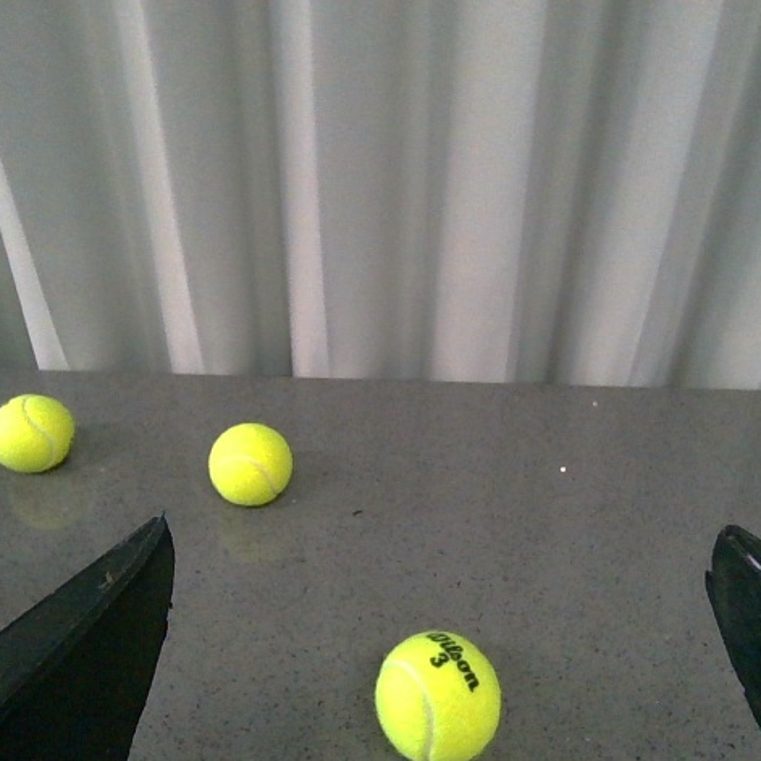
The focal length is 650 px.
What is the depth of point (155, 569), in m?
0.092
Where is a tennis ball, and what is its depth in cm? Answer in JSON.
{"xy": [437, 690], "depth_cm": 31.8}
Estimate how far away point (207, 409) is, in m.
0.670
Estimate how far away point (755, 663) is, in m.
0.088
